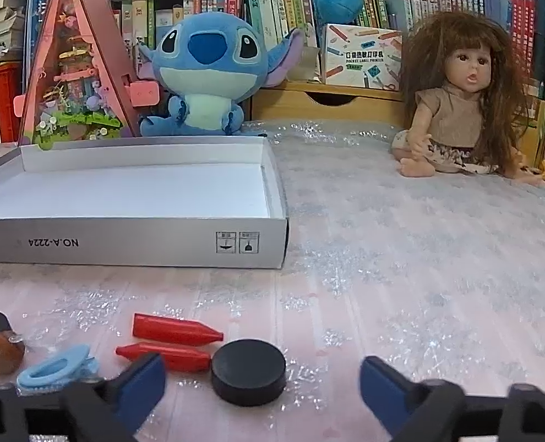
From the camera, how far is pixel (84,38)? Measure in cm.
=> ~44.8 centimetres
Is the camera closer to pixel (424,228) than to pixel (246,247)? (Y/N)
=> N
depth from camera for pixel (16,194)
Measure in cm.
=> ~36.3 centimetres
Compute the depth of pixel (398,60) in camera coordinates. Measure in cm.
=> ~58.2 centimetres
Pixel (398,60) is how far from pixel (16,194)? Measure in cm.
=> ~55.1 centimetres
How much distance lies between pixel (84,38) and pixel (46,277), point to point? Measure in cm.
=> ~35.9 centimetres
